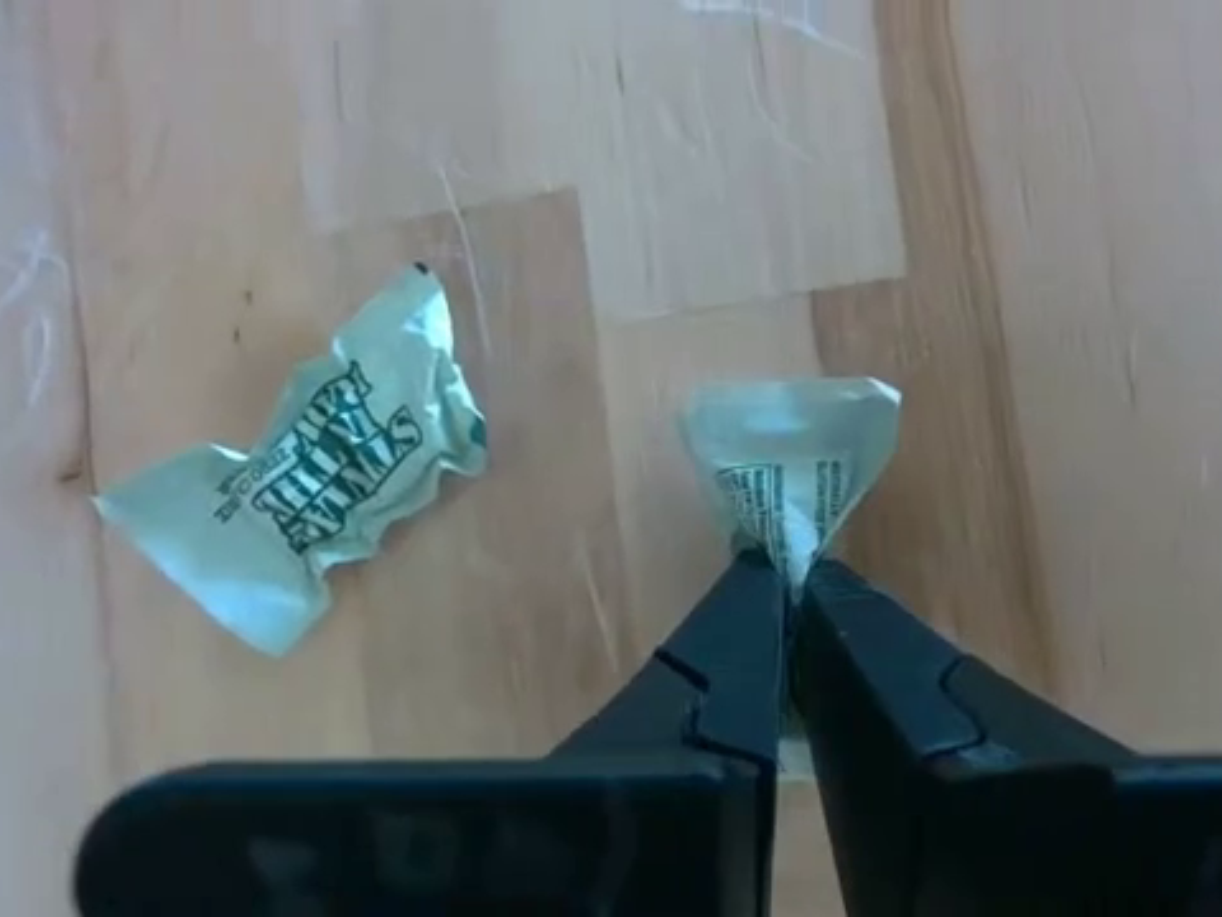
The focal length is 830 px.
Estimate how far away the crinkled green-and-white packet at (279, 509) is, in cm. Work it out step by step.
Physical span ≈ 5.1 cm
Edges: (178, 584), (461, 376)
Span in the image = √((461 - 178)² + (584 - 376)²) = 351 px
Depth = focal length · physical span / span in the image = 830 · 5.1 / 351 = 12.1 cm
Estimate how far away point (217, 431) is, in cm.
12.8
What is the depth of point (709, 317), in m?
0.113
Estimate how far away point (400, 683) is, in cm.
12.3
